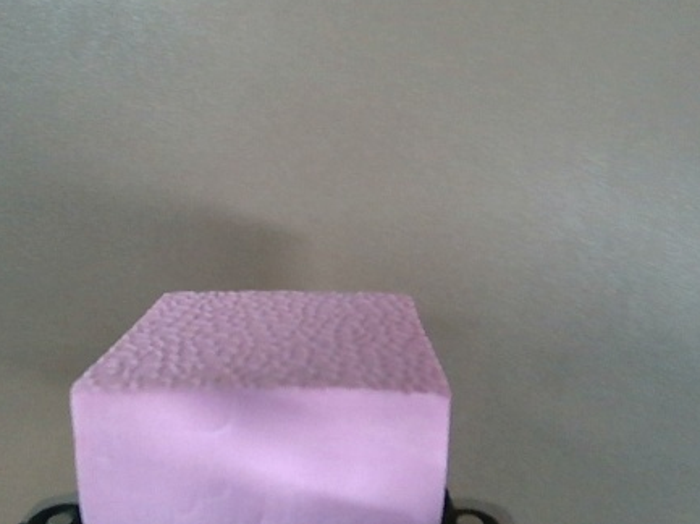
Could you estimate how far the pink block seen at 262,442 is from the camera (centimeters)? 10.1cm.
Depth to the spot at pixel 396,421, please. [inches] 4.0in.
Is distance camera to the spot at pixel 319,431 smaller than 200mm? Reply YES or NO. YES.
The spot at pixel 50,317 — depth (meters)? 0.217m.
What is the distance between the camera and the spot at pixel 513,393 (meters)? 0.229m.
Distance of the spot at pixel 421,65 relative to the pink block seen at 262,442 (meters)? 0.146m.
